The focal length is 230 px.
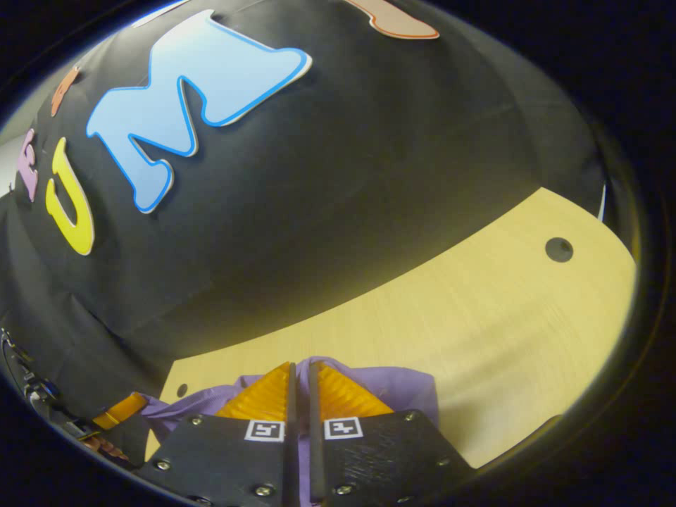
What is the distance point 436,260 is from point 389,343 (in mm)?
169

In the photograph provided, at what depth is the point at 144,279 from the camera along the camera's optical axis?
326mm

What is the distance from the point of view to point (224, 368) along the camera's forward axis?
39.2 cm

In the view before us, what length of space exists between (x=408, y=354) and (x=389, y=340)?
0.039 meters

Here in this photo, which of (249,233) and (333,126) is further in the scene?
(249,233)

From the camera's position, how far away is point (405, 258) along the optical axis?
0.319 metres

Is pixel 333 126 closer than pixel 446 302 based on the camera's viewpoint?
Yes

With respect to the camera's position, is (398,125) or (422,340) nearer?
(398,125)

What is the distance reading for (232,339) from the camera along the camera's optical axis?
1.383 ft

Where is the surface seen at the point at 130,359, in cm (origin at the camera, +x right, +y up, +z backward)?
(-86.8, -52.8, -55.3)

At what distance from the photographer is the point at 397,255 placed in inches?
12.37

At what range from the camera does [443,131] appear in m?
0.218

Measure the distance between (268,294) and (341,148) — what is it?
10.42 inches

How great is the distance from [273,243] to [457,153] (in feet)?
0.918

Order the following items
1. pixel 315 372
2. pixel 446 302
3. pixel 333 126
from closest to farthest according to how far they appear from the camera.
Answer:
pixel 315 372 < pixel 333 126 < pixel 446 302

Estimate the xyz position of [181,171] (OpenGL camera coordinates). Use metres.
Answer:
(-0.195, 0.124, -0.221)

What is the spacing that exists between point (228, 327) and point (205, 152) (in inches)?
14.41

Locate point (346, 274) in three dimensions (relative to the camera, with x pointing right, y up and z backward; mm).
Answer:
(12, -35, -328)

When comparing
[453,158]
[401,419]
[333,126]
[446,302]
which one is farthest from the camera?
[446,302]

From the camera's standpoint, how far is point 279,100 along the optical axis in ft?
0.595

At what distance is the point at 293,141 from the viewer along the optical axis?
0.703 ft

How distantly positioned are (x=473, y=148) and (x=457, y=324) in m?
0.256

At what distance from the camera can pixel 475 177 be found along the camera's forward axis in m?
0.254
